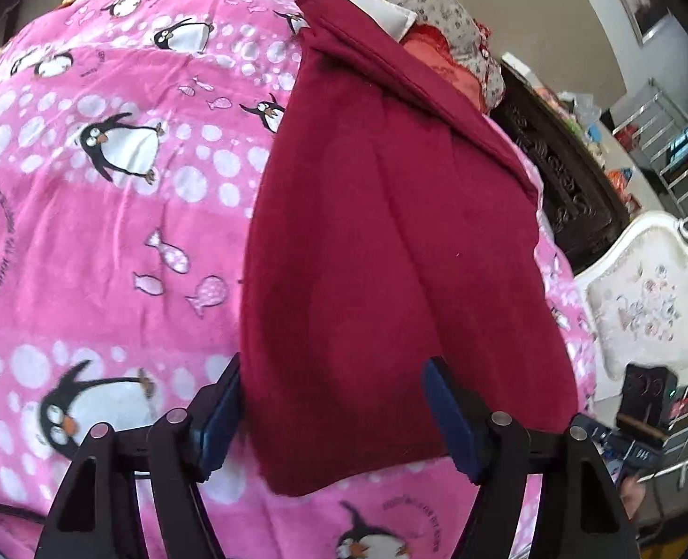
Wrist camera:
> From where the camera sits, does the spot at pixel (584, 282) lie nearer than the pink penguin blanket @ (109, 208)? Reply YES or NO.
NO.
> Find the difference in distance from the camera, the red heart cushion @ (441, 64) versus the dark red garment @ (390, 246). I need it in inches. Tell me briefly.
Around 21.3 inches deeper.
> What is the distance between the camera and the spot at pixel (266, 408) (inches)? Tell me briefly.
3.9 inches.
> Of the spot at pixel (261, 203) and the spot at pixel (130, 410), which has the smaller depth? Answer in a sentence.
The closer one is the spot at pixel (130, 410).
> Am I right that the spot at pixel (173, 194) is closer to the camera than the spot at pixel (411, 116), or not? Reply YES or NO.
YES.
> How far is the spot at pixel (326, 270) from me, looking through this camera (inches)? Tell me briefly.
Maybe 5.6 inches.
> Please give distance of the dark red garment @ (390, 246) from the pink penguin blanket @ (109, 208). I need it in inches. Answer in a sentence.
I get 6.0 inches.
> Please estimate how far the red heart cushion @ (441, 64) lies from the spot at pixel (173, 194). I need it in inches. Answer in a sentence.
That's roughly 38.4 inches.
